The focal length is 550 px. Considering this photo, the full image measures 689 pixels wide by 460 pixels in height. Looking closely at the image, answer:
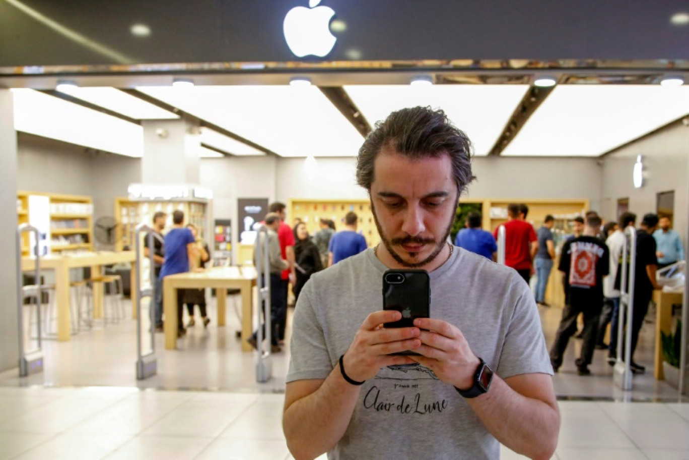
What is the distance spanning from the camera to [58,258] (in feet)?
23.1

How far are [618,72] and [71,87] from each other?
4487 mm

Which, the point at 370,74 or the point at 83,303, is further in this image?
the point at 83,303

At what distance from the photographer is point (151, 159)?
9.61 metres

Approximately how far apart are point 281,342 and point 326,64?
3.65 metres

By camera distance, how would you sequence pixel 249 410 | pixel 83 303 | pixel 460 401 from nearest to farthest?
1. pixel 460 401
2. pixel 249 410
3. pixel 83 303

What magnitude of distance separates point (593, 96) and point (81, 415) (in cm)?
680

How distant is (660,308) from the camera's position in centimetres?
493

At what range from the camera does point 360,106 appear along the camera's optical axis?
824cm

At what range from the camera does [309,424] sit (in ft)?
3.51

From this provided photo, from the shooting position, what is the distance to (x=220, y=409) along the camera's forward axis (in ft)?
13.6

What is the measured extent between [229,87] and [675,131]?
22.5ft

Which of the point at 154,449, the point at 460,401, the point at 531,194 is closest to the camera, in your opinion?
the point at 460,401

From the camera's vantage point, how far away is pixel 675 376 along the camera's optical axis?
4711mm

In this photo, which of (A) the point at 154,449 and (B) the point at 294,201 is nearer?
(A) the point at 154,449

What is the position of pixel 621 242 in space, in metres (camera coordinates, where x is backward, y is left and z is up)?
(-5.55, -2.82, -0.13)

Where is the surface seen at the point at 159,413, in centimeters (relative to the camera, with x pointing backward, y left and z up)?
(-403, 136, -136)

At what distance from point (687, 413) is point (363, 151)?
13.7 feet

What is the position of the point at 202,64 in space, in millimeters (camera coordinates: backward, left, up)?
(-4277, 1111, 1292)

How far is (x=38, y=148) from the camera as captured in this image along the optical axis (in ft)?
40.2

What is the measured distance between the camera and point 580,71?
412 centimetres

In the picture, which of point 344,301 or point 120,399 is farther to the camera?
point 120,399

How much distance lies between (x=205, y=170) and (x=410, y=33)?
35.5 ft
